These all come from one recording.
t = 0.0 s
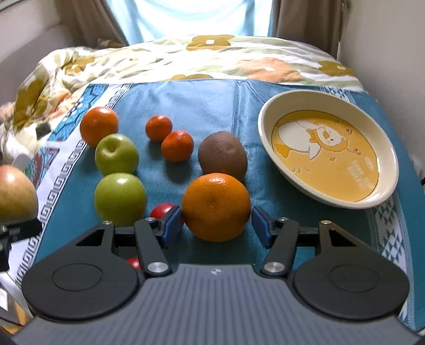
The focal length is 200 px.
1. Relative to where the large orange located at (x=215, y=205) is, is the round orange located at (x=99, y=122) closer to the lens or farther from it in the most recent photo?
farther
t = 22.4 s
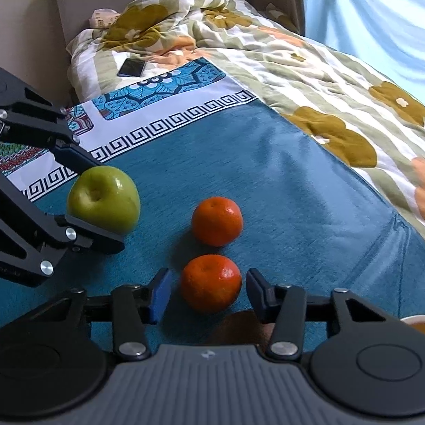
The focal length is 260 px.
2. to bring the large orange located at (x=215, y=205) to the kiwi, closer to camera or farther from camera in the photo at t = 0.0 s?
farther
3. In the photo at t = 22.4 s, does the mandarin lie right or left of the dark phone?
right
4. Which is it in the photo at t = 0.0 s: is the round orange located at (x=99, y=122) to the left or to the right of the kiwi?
left
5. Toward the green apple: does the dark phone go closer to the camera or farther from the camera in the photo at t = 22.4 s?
closer
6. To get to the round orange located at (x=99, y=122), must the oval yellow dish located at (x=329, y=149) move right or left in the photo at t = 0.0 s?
left
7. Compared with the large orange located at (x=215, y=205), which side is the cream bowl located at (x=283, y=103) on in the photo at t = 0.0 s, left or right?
right
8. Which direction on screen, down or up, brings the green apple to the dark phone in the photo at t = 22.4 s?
up
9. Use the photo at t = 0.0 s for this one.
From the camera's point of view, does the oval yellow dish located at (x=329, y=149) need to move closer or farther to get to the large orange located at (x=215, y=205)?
closer
